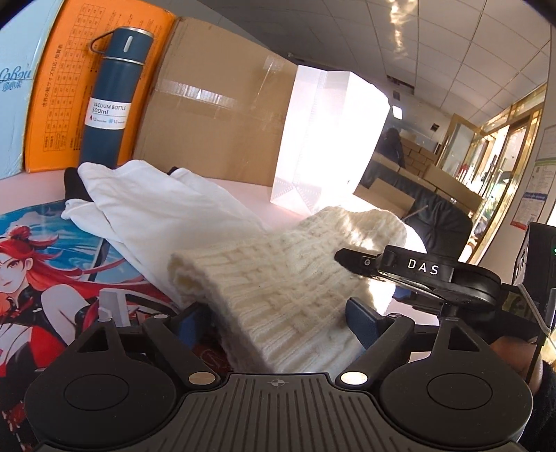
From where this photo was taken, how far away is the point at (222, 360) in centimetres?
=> 15.4 cm
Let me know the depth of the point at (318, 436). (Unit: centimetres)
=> 4.1 cm
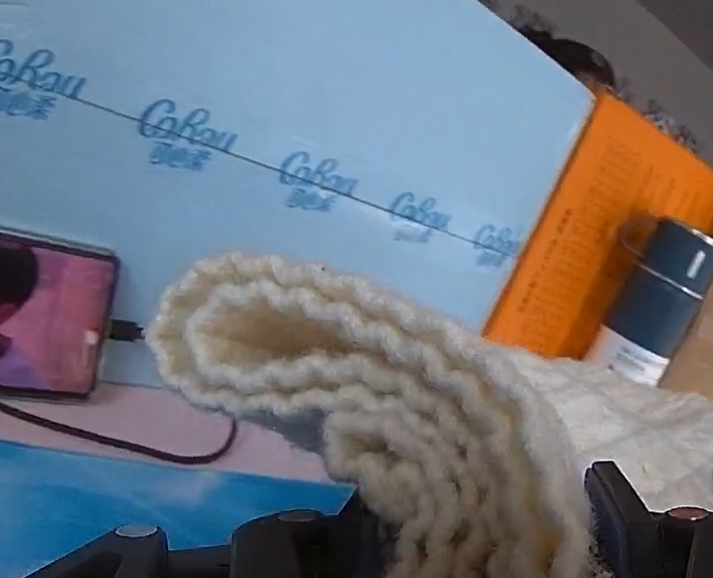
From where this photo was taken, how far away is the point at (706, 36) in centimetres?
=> 457.2 cm
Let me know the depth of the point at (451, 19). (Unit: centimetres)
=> 42.1 cm
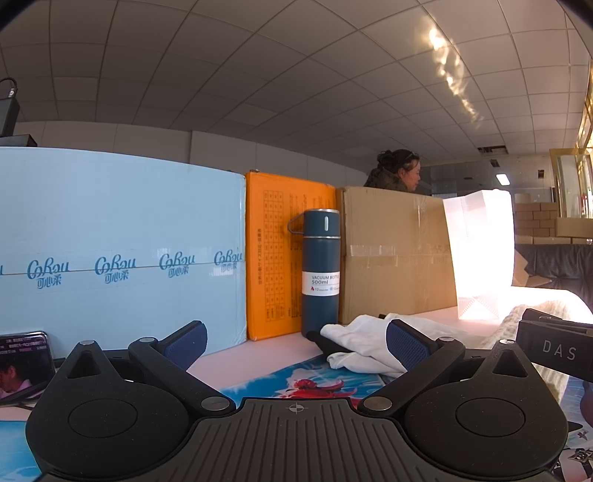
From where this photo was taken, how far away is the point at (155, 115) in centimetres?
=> 302.5 cm
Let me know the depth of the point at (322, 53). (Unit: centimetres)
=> 205.2 cm
